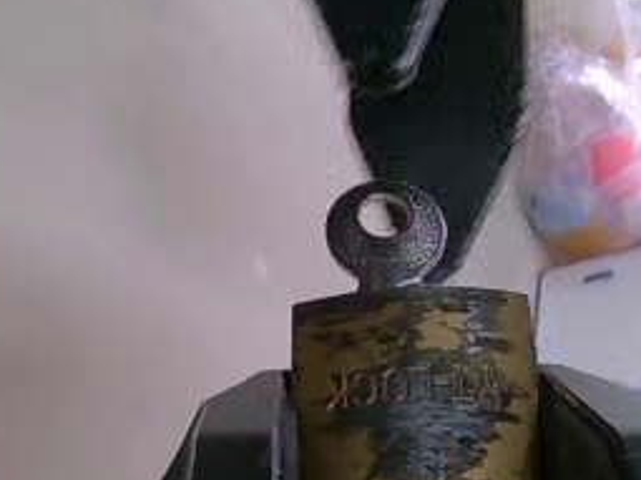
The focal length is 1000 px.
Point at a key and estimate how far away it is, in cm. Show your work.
Pixel: (385, 234)
Endpoints: (328, 236), (446, 236)
Size in the image = 446 - 328 = 118 px
True size ≈ 1.3 cm
Distance from the camera = focal length · true size / size in the image = 1000 · 1.3 / 118 = 11.0 cm
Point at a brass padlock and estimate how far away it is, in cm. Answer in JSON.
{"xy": [416, 403], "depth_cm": 9.0}
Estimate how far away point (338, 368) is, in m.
0.092
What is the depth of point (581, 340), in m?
0.394
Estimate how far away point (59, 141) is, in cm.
21.5
